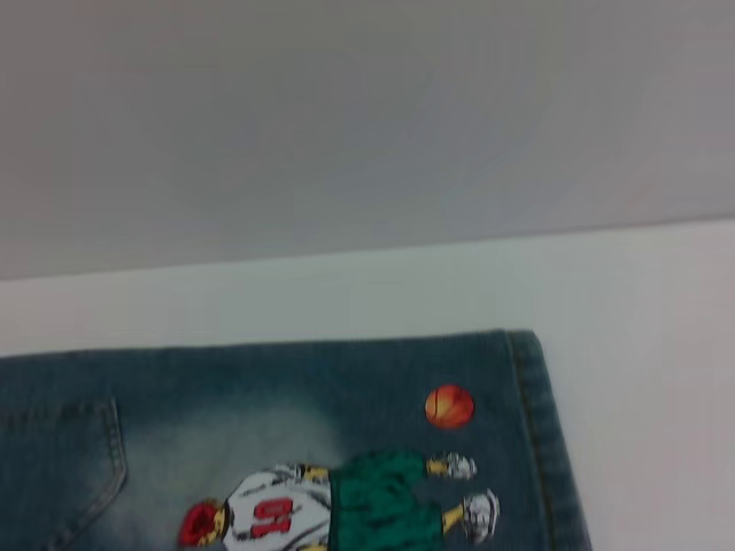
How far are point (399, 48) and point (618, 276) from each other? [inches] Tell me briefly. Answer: The distance from point (399, 48) to point (618, 276) is 7.8 inches.
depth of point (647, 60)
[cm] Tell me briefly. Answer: Measured from the camera, point (647, 60) is 38.0 centimetres away.
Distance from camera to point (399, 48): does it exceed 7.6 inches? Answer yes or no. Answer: Yes
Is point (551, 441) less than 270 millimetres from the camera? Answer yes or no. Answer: No
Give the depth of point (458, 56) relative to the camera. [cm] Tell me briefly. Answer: The estimated depth of point (458, 56) from the camera is 38.7 centimetres.
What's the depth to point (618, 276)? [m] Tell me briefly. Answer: From where the picture was taken, point (618, 276) is about 0.446 metres away.
